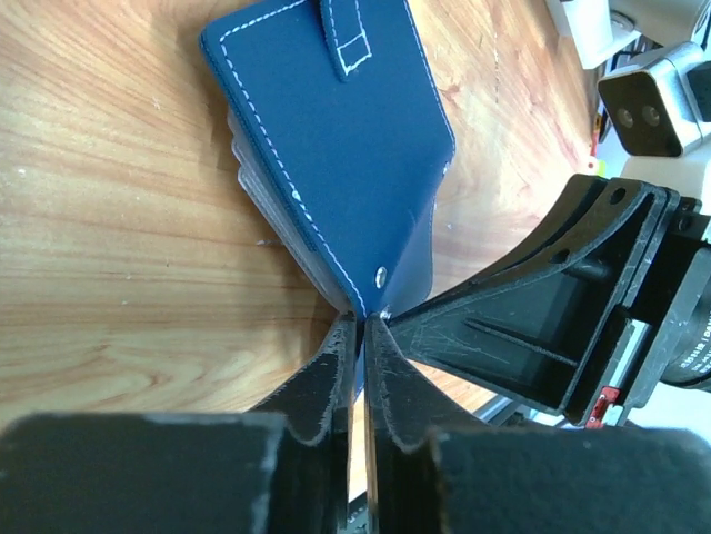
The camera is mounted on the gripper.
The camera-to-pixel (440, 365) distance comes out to 204 mm.
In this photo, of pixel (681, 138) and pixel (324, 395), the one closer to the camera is pixel (324, 395).
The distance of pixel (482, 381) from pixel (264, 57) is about 149 mm.
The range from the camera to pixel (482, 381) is 201 mm.
